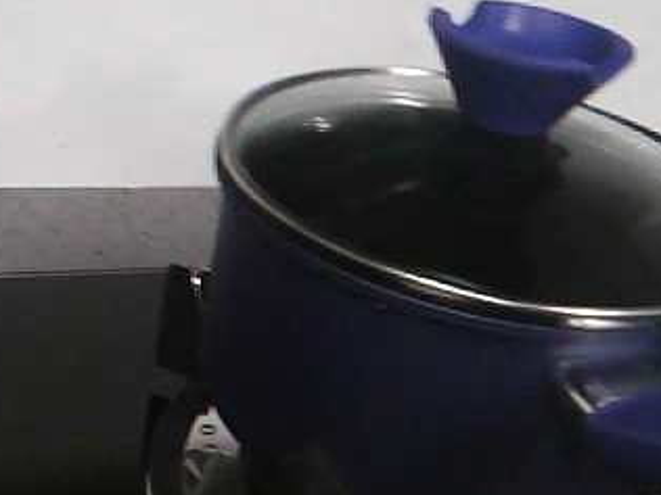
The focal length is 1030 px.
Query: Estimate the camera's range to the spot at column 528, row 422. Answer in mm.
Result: 270 mm
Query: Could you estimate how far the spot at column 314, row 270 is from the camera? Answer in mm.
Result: 269 mm
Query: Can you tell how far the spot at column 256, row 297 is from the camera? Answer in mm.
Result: 296 mm
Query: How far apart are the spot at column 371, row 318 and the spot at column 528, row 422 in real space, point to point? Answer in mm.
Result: 49 mm
